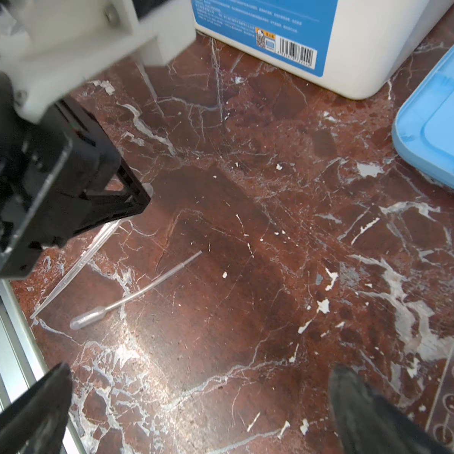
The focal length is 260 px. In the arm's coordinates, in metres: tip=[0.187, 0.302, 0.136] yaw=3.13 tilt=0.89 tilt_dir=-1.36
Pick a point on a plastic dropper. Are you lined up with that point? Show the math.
Plastic dropper: pixel (97, 313)
Where the gripper would land if lowered straight down: (235, 356)
Gap right in the picture: about -0.132 m
Gap up in the picture: about 0.036 m
Picture right, in the arm's axes = (cos(yaw), sin(yaw)) = (cos(3.13), sin(3.13)) = (-1.000, 0.012)
Picture up, in the arm's axes = (-sin(yaw), cos(yaw)) = (-0.012, -1.000)
Move = gap right * picture right + gap up * picture up = -0.132 * (-1.000, 0.012) + 0.036 * (-0.012, -1.000) = (0.132, -0.038) m
Target = tip + move = (0.187, 0.302) + (0.132, -0.038) = (0.319, 0.264) m
Distance to move = sqrt(0.132^2 + (-0.038)^2) = 0.137 m
Lined up (within 0.02 m)? 0.137 >= 0.02, so no
